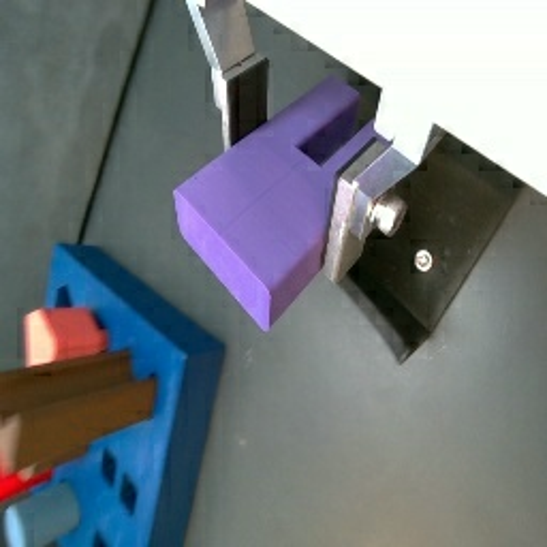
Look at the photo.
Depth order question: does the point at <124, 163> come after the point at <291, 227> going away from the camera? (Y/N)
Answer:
Y
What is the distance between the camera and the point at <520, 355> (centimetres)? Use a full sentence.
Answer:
The distance from the camera to the point at <520, 355> is 18.5 centimetres.
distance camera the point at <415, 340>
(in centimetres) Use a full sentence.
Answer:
Looking through the camera, the point at <415, 340> is about 16.8 centimetres away.
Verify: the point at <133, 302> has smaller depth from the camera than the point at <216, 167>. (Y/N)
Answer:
N
